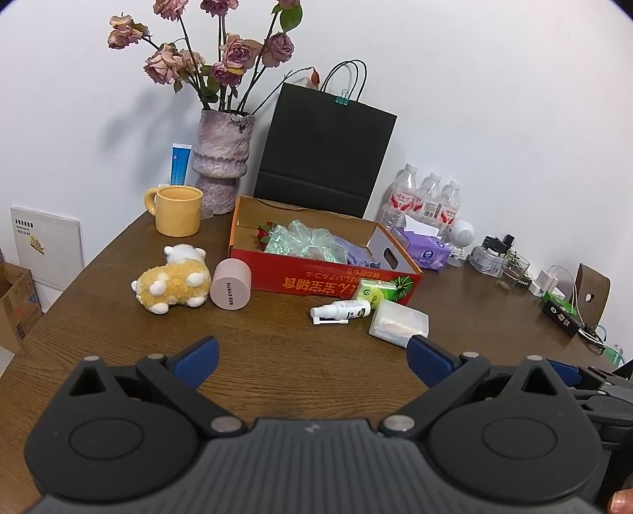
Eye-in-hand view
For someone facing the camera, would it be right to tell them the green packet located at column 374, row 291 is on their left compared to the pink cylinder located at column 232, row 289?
yes

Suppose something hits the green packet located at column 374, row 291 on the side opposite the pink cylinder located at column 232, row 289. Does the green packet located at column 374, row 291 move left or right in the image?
left

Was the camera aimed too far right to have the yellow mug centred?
yes

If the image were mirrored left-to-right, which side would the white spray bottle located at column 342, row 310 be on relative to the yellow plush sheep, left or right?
left

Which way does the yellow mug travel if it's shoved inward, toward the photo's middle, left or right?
right

